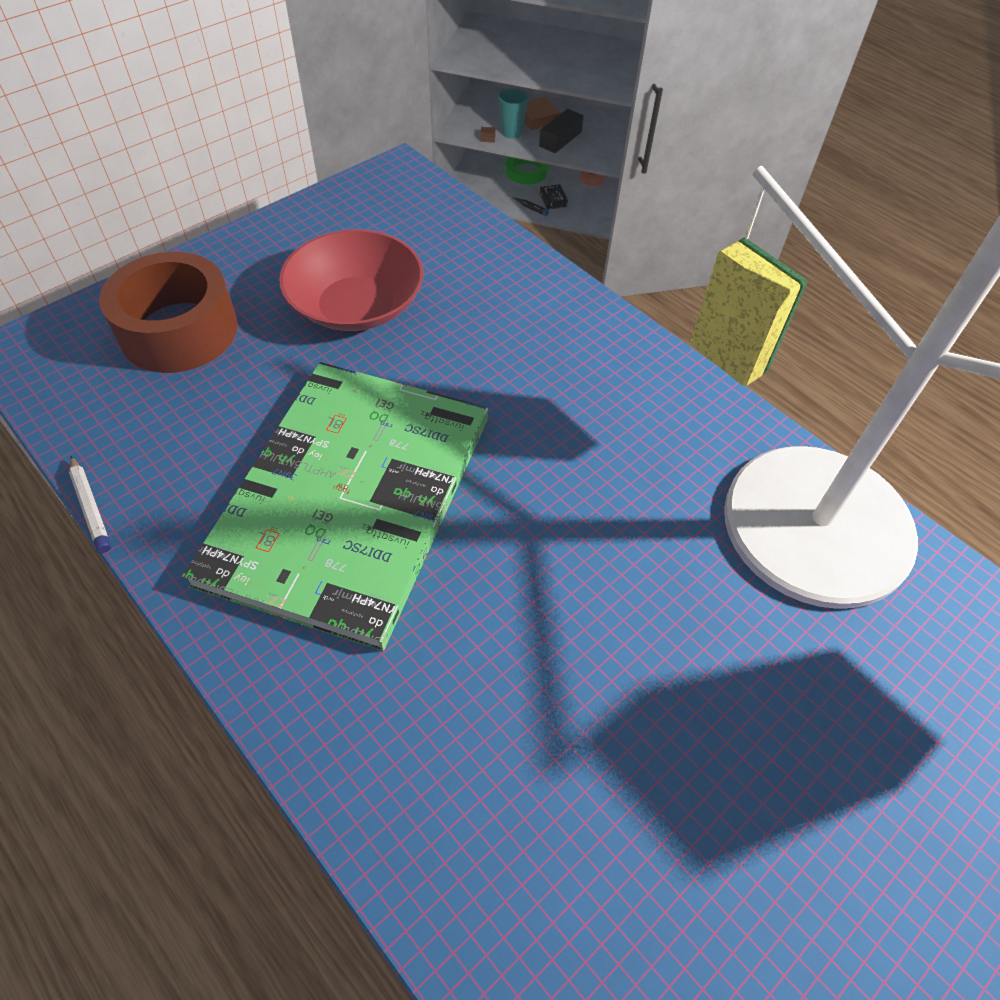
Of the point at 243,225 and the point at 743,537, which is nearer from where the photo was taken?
the point at 743,537

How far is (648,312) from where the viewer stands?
1.800 metres

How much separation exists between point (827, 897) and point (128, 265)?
731mm

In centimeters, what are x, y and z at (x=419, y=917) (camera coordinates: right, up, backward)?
(-4.7, -24.4, -46.8)

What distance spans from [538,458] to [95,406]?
380mm

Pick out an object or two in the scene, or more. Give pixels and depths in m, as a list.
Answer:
- pencil [89, 507]: 0.613 m
- book [342, 505]: 0.612 m

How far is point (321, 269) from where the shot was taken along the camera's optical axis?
0.770 m

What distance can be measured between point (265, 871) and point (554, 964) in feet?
2.630

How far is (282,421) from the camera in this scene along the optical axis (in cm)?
65.7

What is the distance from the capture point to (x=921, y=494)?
1.531 meters

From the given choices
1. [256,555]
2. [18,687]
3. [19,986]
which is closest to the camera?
[256,555]

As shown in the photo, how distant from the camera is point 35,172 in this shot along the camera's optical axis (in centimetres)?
90.3

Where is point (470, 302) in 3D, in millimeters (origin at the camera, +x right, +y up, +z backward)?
(-28, 190, -769)

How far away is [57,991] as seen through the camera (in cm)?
103.7

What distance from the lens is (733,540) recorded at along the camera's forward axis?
0.615m

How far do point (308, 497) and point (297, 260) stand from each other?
265mm

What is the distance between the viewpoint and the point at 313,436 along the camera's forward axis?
649 millimetres

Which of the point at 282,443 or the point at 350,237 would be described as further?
the point at 350,237
